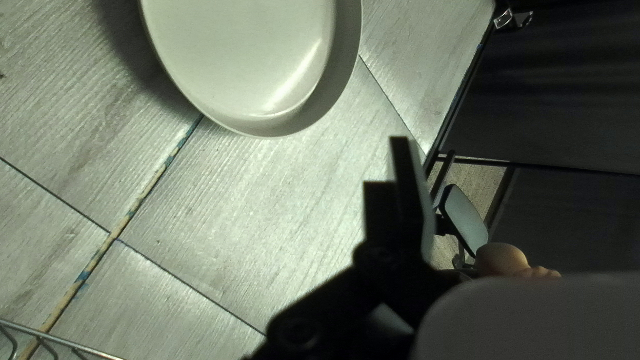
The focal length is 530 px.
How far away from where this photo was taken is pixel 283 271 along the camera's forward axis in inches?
21.22

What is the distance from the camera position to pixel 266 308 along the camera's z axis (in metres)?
0.527

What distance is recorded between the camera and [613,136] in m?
1.967

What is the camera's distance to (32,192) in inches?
14.47

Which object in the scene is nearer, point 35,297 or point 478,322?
point 478,322

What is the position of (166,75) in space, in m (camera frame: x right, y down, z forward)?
(-0.123, -0.085, 0.429)

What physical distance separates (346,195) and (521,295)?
52.2 centimetres

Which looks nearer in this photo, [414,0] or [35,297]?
[35,297]

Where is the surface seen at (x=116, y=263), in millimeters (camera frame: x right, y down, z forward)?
(-155, 64, 415)

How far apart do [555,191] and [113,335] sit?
260.9cm

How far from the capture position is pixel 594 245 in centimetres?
240.1

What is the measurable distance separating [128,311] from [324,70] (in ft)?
0.967

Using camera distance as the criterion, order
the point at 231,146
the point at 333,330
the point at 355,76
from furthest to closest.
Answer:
the point at 355,76, the point at 231,146, the point at 333,330

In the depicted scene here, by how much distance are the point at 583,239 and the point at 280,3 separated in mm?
2376

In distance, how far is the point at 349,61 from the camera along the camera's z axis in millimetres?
553

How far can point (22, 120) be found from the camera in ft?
1.179

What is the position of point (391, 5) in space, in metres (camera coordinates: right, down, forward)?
(0.088, -0.214, 0.632)

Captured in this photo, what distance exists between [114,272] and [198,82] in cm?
16.5

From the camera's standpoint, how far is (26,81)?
1.176 feet

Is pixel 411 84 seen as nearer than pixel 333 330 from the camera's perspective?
No

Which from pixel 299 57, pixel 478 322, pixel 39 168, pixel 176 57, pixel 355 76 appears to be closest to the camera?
pixel 478 322

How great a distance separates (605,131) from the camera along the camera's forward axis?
78.13 inches
